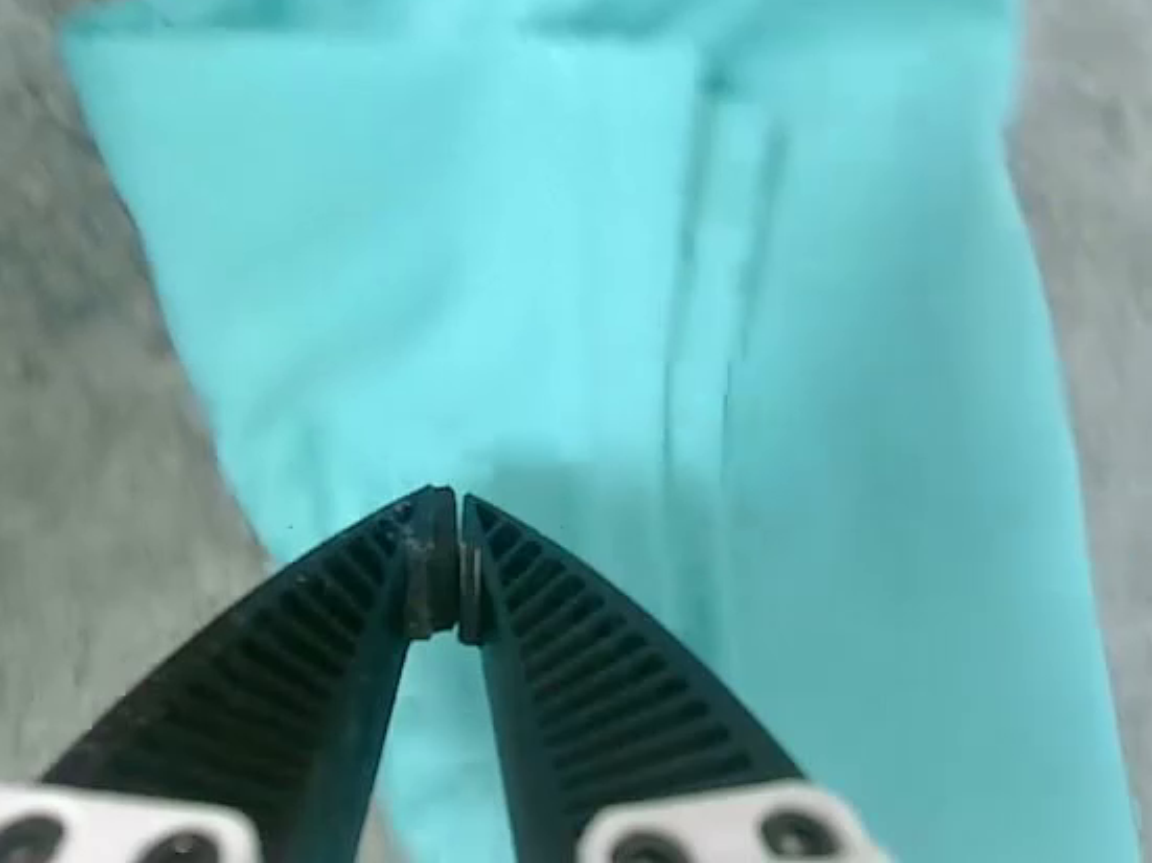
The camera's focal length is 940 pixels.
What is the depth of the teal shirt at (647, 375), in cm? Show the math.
Actual span ≈ 13.9 cm
Edges: (211, 434), (1048, 321)
Apparent span = √((1048 − 211)² + (434 − 321)²) = 845 px
Distance = focal length × actual span / apparent span = 940 × 13.9 / 845 = 15.5 cm
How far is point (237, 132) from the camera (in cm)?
13.0
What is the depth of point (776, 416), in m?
0.155
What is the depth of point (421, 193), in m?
0.136
